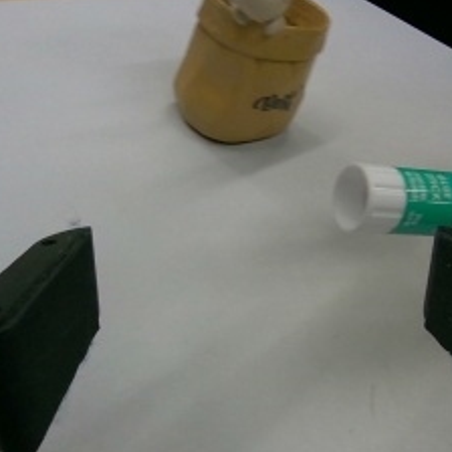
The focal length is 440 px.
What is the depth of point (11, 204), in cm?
20.6
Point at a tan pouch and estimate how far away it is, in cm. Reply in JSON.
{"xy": [241, 77], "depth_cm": 24.8}
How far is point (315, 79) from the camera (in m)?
0.384
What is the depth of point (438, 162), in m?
0.330
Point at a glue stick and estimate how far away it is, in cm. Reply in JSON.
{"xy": [392, 200], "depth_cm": 14.7}
